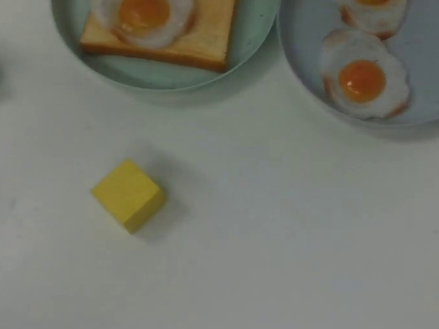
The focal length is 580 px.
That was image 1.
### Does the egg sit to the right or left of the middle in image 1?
left

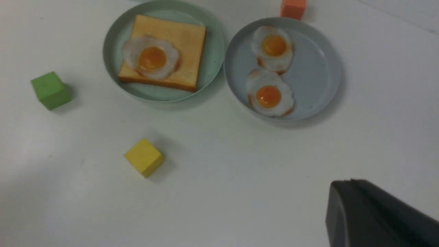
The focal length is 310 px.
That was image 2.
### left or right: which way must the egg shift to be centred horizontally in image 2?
right

